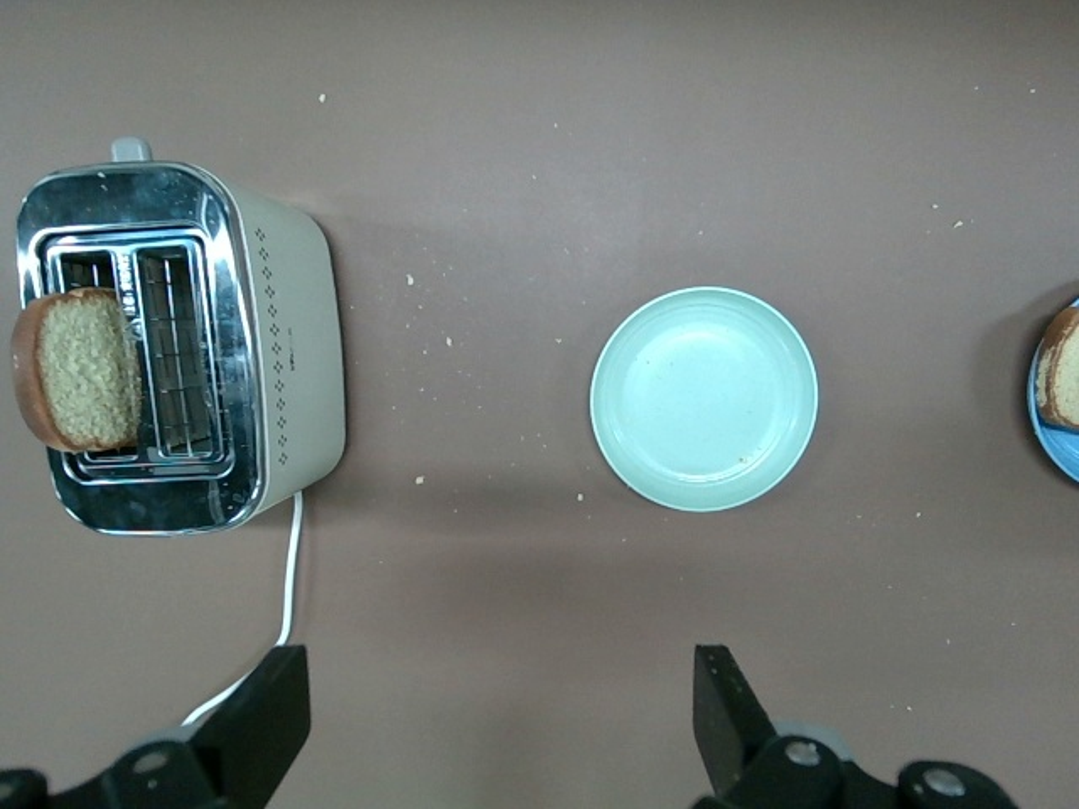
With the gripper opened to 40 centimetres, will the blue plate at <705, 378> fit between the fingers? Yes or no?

Yes.

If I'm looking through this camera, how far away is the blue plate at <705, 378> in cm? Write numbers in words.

Fifty-eight centimetres.

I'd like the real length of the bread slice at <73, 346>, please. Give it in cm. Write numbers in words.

Ten centimetres.

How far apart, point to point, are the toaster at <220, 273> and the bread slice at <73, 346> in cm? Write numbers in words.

Ten centimetres.

